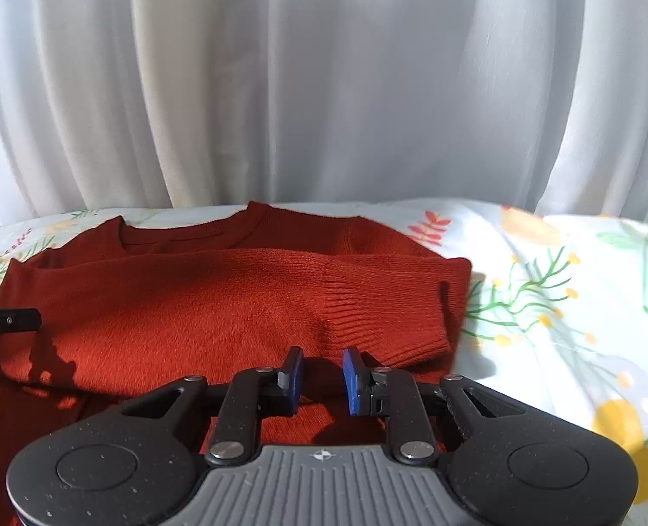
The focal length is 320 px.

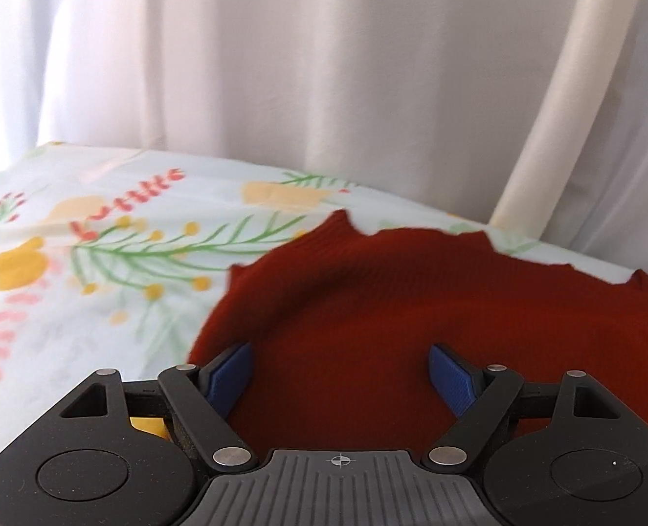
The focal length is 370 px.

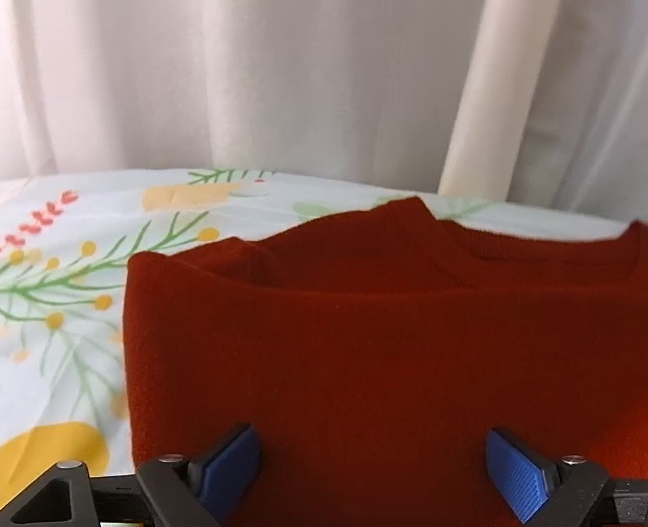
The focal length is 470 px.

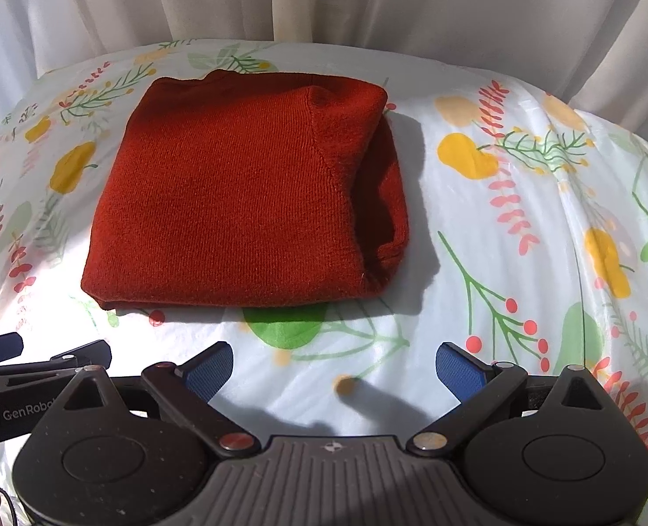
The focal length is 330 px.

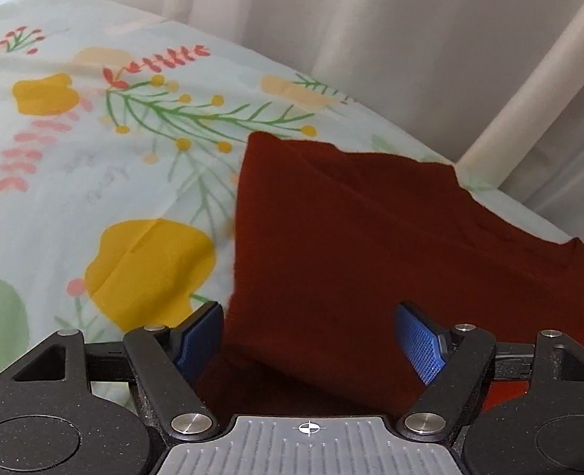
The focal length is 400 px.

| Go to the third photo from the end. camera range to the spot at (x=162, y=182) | 331 millimeters |
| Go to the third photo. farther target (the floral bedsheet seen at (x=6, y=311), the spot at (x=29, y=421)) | The floral bedsheet seen at (x=6, y=311) |
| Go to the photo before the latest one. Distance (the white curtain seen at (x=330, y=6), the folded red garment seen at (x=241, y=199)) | 361 millimeters |
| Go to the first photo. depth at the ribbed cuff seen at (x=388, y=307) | 176 millimeters |
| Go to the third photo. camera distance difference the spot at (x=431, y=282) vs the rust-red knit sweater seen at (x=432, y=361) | 50 millimeters |
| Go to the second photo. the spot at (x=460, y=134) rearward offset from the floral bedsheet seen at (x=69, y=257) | 74 millimeters |
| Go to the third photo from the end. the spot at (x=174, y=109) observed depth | 349 millimeters |
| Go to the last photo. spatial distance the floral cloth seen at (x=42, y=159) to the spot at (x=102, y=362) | 187 millimeters |
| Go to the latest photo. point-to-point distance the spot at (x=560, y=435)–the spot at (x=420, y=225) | 225 millimeters |
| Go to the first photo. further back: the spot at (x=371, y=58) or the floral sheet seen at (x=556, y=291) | The spot at (x=371, y=58) |
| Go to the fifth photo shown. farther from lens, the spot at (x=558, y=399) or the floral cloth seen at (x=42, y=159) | The floral cloth seen at (x=42, y=159) |
